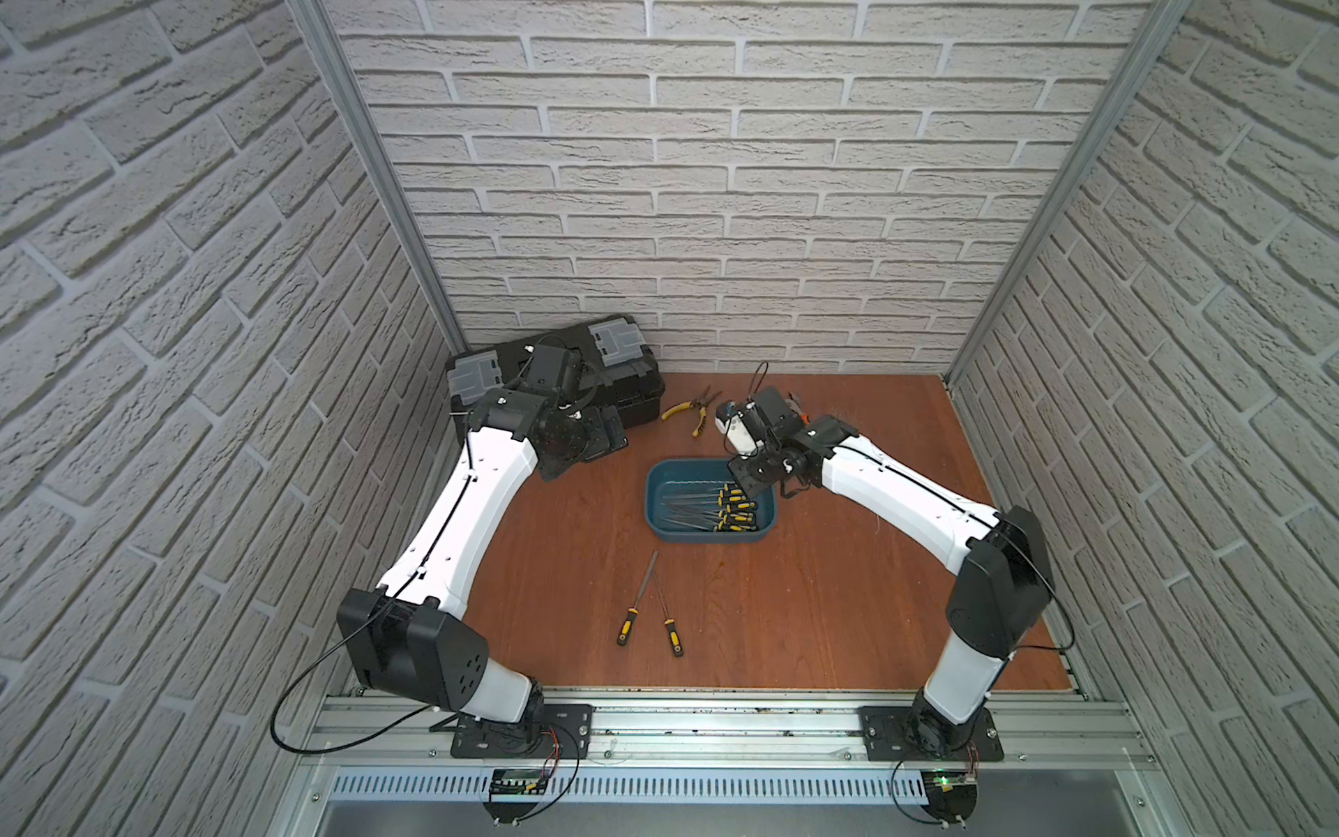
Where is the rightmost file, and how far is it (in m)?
(729, 511), 0.981 m
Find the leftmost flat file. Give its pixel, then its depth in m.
(625, 632), 0.838 m
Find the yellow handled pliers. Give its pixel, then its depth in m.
(702, 400), 1.169 m
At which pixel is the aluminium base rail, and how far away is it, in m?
(670, 750), 0.744 m
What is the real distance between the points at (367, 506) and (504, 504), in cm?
51.9
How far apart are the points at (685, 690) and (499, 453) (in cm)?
54.4
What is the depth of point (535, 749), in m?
0.73
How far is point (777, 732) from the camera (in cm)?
76.8
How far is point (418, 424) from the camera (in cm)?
103.8
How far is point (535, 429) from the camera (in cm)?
53.0
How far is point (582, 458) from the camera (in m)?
0.70
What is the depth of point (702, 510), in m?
0.99
